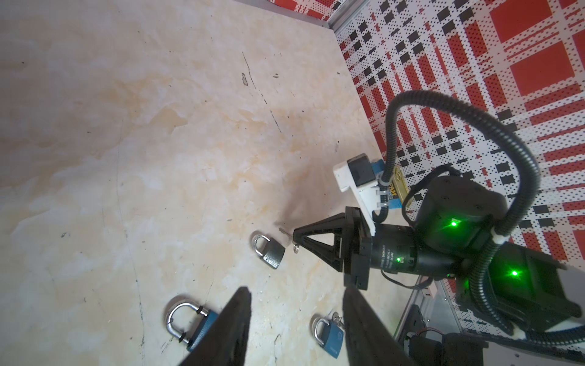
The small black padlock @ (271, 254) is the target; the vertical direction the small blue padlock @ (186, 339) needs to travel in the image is up.
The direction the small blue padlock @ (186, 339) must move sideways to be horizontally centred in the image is right.
